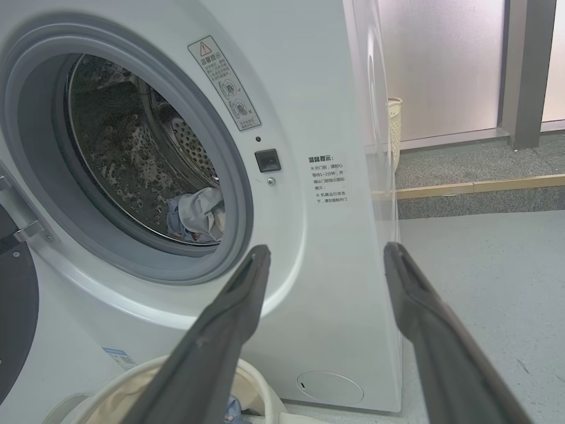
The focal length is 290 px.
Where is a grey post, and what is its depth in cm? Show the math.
Pixel: (515, 106)
Endpoints: (504, 72), (547, 75)
Apparent size = sqrt((547 - 504)^2 + (75 - 72)^2) = 43 px
True size ≈ 13.7 cm
Depth = focal length * true size / apparent size = 290 * 13.7 / 43 = 92.4 cm
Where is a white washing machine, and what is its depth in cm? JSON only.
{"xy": [141, 108], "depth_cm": 66.9}
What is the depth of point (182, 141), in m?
0.730
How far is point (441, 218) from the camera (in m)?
0.977
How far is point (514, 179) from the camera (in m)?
0.871
